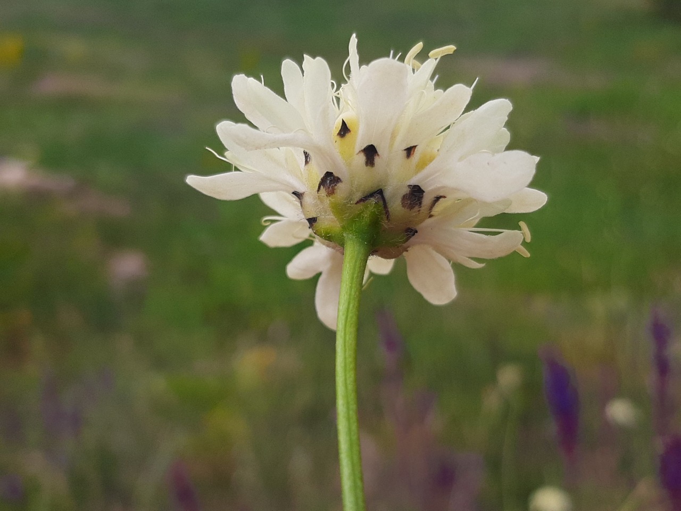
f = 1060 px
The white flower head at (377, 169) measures 0.039 metres across.
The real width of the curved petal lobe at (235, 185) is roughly 0.003 metres.
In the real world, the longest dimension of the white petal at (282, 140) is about 0.015 metres.
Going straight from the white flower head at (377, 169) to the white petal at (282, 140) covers 0.013 metres.
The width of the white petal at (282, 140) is 0.004 metres.
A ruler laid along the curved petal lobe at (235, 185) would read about 0.012 metres.
